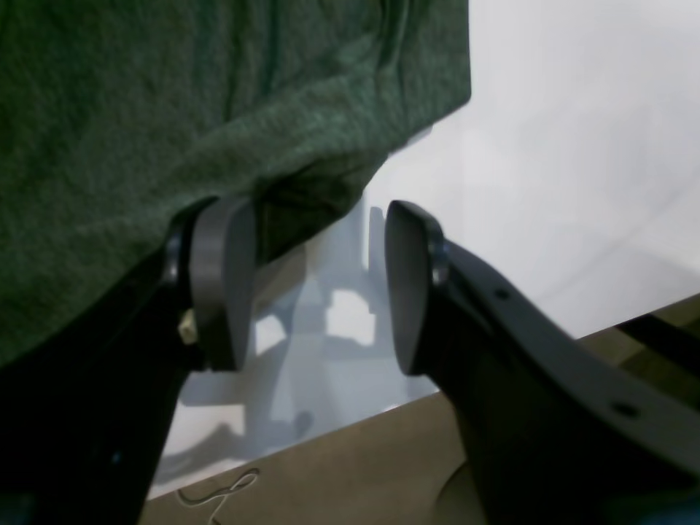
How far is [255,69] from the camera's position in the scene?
0.425 feet

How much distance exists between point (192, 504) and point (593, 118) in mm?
1226

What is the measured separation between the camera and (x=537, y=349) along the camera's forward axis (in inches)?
2.56

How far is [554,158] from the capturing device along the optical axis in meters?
0.175

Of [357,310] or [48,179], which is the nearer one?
[48,179]

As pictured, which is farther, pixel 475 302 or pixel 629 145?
pixel 629 145

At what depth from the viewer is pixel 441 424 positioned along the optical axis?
1.154 meters

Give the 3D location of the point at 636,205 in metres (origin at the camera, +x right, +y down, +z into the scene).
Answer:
(0.131, -0.026, 0.195)

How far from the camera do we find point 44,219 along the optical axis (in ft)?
0.412

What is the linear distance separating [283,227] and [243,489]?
1140 millimetres

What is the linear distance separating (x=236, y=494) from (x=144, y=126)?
3.843 ft

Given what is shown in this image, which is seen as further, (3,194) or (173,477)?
(173,477)

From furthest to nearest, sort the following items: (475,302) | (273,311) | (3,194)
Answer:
1. (273,311)
2. (3,194)
3. (475,302)

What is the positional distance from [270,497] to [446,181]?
3.867ft

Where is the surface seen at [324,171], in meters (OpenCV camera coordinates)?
(-0.009, -0.030, 0.134)

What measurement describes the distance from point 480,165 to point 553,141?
3.3 cm

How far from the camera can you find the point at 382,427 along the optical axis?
1.100 m

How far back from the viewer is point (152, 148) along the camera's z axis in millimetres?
128

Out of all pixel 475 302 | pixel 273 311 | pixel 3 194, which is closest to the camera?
pixel 475 302

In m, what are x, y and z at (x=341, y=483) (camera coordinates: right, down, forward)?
(-0.027, 0.631, 1.139)

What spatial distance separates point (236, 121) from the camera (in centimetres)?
13.0

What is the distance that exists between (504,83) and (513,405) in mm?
133

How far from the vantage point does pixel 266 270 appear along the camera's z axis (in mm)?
157
